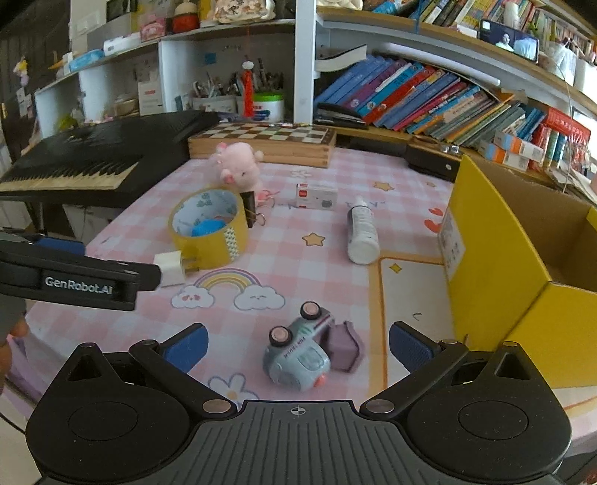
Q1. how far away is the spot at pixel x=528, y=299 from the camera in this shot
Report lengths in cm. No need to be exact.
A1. 12

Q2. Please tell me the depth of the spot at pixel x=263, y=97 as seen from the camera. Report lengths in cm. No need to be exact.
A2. 62

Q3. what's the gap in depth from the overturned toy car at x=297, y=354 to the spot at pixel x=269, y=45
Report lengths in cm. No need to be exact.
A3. 53

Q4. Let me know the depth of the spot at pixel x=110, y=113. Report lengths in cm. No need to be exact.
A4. 75

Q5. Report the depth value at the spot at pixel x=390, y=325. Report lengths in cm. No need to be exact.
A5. 23

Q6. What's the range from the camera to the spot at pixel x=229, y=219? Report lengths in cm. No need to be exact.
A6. 34

